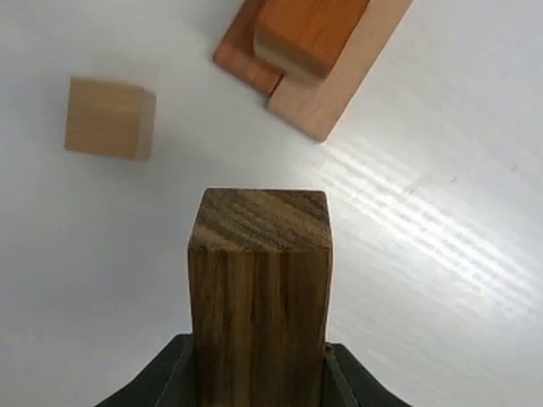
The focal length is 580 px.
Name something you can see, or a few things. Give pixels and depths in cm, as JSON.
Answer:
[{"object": "dark brown wood bar", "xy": [259, 315], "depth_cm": 12.2}, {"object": "loose tan cube", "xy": [110, 116], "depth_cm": 23.9}]

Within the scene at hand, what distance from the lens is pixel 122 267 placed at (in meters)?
0.27

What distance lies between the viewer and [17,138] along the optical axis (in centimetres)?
26.7

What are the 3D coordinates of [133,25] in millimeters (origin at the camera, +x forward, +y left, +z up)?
(265, 61, 77)

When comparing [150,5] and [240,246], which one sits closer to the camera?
[240,246]

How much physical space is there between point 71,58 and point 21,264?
0.10m

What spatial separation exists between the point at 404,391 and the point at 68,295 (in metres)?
0.17

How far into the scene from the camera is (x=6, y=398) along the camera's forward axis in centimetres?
27.3

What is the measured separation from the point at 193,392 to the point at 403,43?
19.6cm

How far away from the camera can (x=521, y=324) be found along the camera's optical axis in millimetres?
274

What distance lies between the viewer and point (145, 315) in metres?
0.27

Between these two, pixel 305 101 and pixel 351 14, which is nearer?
pixel 351 14

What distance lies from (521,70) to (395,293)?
4.52 inches

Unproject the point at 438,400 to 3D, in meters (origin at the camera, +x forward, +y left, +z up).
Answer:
(0.276, -0.082, -0.096)

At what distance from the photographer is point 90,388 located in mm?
274

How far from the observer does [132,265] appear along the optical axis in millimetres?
271

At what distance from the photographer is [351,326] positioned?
273mm

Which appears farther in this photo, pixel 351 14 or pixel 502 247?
pixel 502 247
